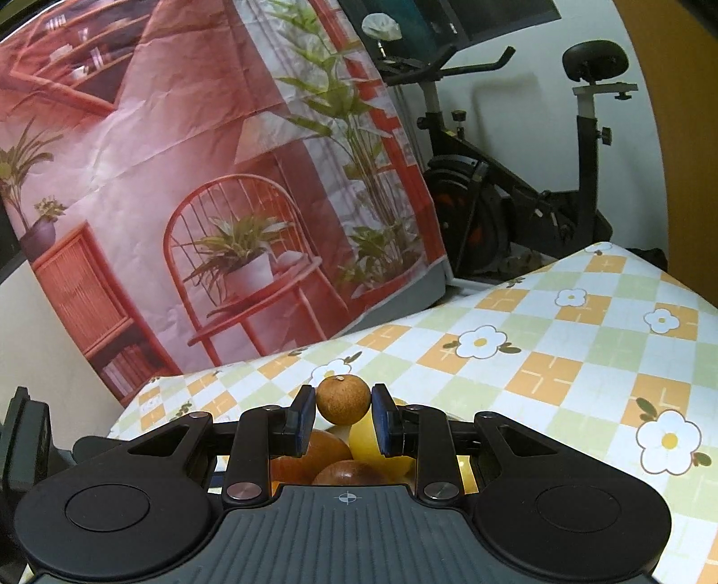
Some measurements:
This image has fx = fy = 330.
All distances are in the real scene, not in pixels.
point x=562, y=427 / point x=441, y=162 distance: 113.3cm
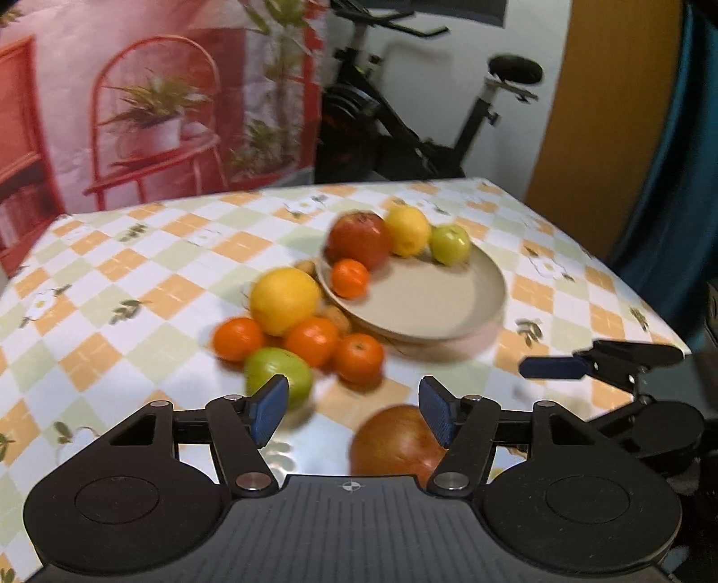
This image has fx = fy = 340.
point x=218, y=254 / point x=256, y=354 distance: 19.5cm
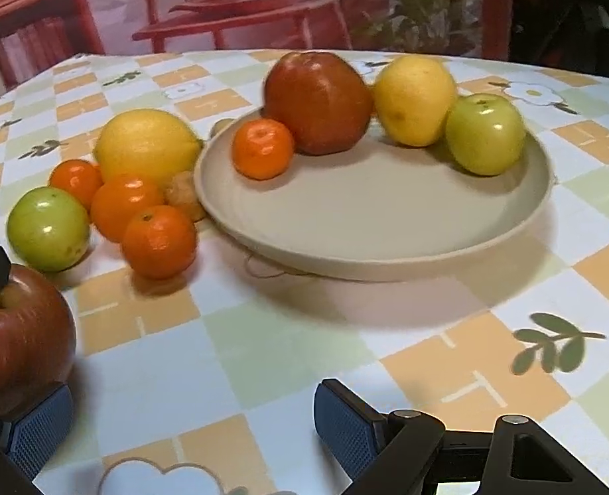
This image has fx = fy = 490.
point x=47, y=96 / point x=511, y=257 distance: 52.6cm
